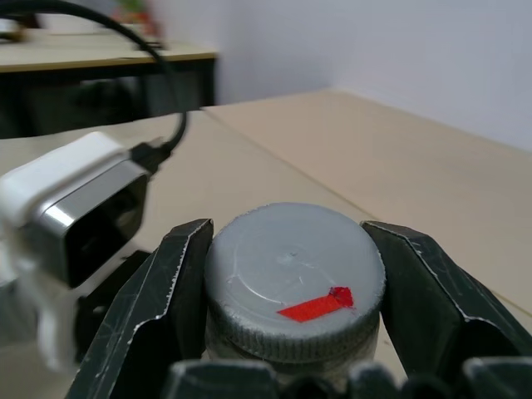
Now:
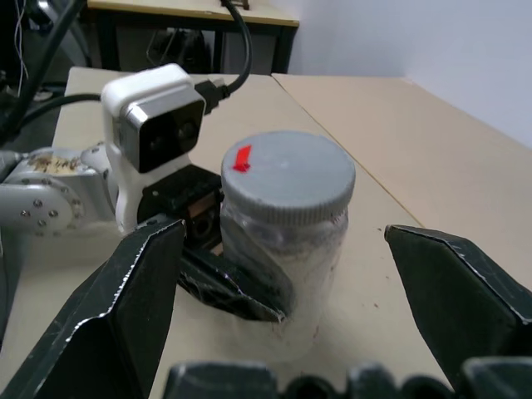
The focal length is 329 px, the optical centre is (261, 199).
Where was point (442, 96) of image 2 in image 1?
[373, 98]
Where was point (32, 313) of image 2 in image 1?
out of view
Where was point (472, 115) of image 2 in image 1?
[405, 110]
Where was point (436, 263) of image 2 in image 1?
on the gripper
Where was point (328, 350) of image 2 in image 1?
out of view
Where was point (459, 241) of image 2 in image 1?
on the gripper
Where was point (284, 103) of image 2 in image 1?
[225, 135]
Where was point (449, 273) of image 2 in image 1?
on the gripper
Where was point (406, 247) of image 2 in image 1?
on the gripper
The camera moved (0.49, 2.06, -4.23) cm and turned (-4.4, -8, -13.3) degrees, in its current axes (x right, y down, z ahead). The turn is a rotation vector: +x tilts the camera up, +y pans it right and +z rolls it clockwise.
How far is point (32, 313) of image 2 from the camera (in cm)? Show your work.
In image 1: out of view, so can't triangulate
Depth by eye ~ 23.5 cm
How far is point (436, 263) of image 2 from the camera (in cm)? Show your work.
In image 1: it moves with the camera, so can't triangulate
Depth by eye ~ 7.8 cm
